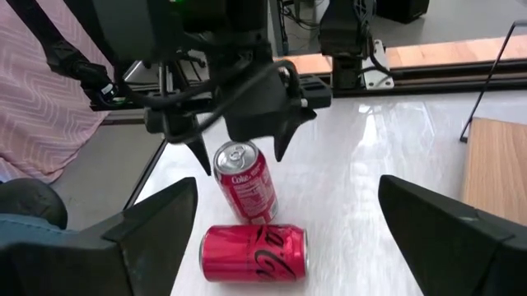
Give the straight-line distance between the upright red can and the tool tip. (in millimeters) 199
